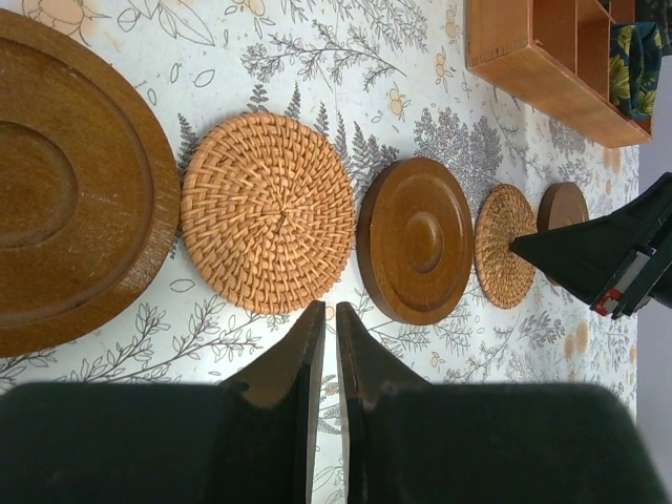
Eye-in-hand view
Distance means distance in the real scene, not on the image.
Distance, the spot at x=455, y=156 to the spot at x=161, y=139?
About 218 mm.

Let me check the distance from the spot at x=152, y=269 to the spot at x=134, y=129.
About 53 mm.

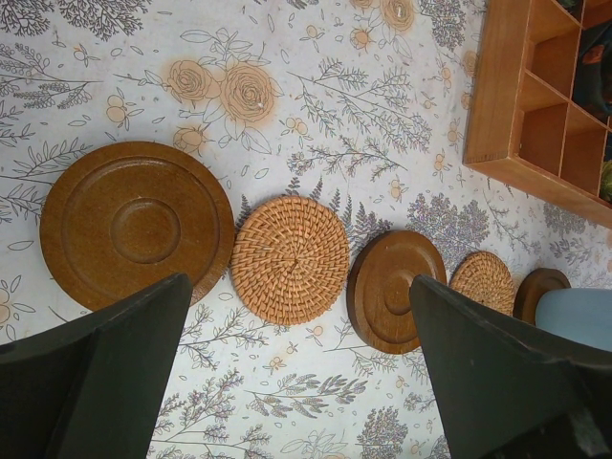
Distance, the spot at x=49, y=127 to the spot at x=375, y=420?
About 330 mm.

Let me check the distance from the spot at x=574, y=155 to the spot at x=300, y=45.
About 368 mm.

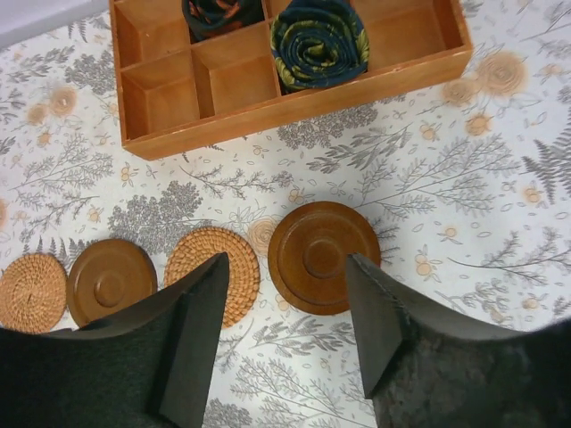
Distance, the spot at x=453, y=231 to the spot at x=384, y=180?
About 80 mm.

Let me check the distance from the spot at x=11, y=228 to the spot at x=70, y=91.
About 190 mm.

